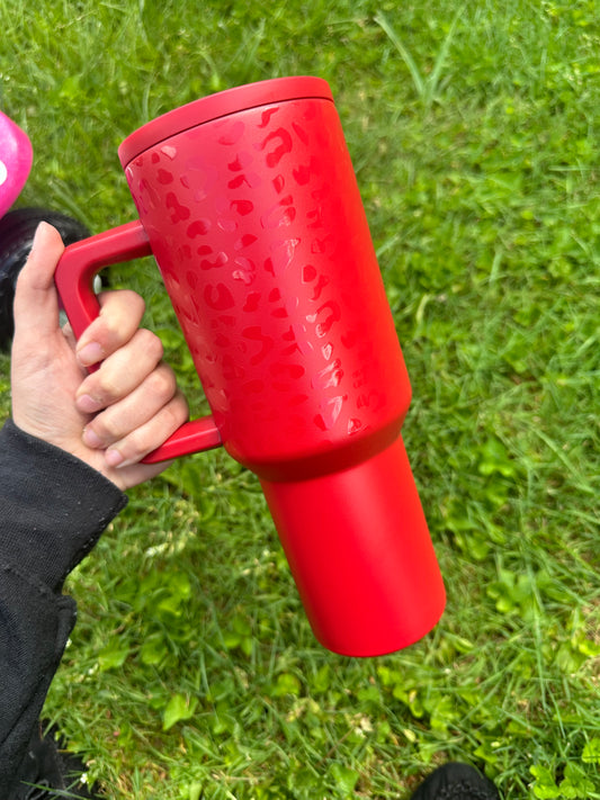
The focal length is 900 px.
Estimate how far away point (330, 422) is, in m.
0.42
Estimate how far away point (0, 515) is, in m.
0.49
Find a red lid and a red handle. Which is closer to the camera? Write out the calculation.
Red lid: at (220, 109), depth ≈ 38.5 cm
Red handle: at (88, 312), depth ≈ 45.4 cm
Comparison: 38.5 < 45.4
Answer: red lid
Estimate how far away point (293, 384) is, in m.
0.41
